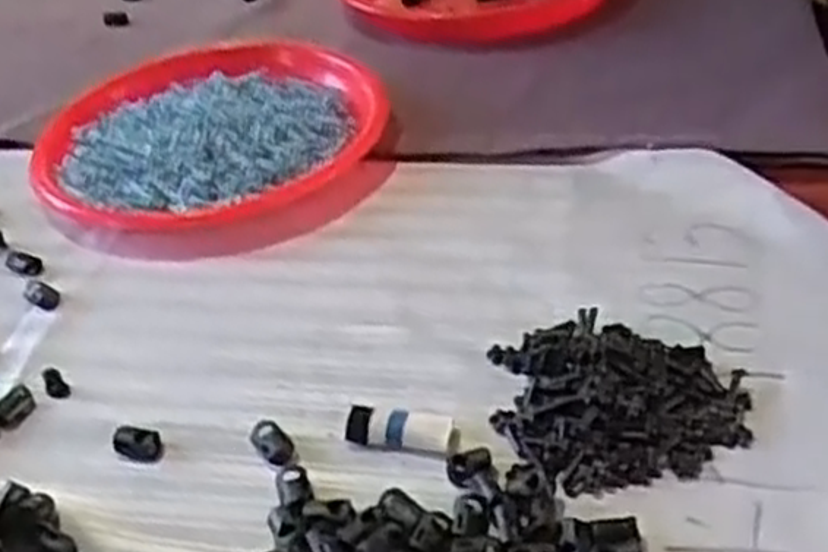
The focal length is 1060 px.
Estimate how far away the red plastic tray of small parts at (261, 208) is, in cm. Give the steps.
Edges: (28, 174), (390, 119)
Actual size ≈ 22.6 cm
Apparent size = sqrt((390 - 28)^2 + (174 - 119)^2) = 366 px
Depth = focal length * actual size / apparent size = 1060 * 22.6 / 366 = 65.5 cm
